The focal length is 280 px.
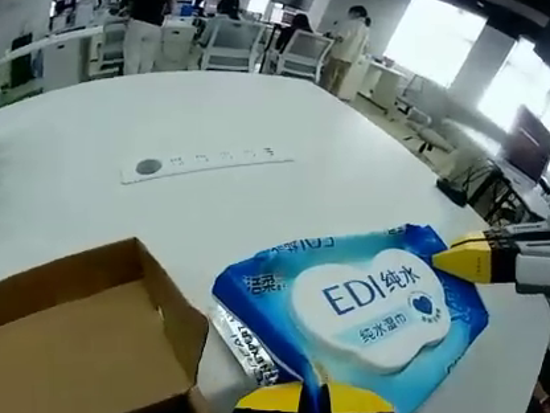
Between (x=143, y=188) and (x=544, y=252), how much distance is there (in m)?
0.428

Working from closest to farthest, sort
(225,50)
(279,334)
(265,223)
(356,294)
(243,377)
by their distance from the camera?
(279,334), (356,294), (243,377), (265,223), (225,50)

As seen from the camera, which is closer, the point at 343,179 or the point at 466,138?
the point at 343,179

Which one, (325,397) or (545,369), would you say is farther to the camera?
(545,369)

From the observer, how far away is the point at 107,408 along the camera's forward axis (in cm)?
9.4

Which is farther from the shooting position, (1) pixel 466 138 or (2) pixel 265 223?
(1) pixel 466 138

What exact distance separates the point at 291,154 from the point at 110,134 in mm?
349

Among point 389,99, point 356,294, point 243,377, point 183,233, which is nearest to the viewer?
point 356,294

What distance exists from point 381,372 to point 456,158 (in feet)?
6.736

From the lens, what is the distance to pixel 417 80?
3639 mm

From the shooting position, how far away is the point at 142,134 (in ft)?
1.518

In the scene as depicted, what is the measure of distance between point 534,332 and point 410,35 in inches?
202.96

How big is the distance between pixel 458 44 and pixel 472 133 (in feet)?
9.147

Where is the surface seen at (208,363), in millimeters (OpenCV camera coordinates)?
(-61, 128, 204)

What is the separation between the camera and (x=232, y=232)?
33.0 cm

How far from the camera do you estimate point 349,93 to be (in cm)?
365.5

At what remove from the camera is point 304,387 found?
9.4cm

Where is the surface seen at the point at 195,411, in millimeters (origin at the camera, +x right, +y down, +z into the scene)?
(-45, 98, 108)

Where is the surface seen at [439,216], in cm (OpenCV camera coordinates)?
(33.5, 1.0, 50.1)

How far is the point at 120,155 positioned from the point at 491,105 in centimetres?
454.6

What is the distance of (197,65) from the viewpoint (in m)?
2.338

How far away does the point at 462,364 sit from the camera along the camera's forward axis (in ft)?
0.798

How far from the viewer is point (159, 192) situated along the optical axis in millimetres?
356
